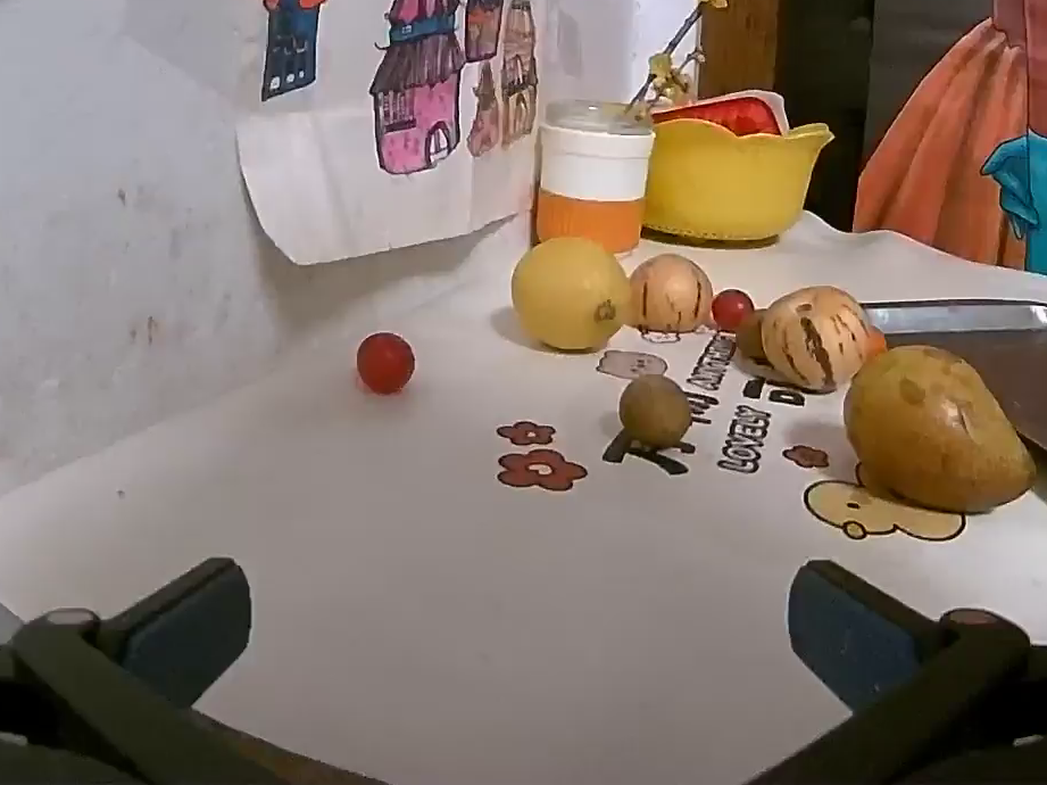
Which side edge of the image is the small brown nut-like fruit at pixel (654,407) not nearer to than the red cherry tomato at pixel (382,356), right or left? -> left
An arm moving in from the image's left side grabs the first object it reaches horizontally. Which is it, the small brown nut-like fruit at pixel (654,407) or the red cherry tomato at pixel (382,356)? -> the red cherry tomato
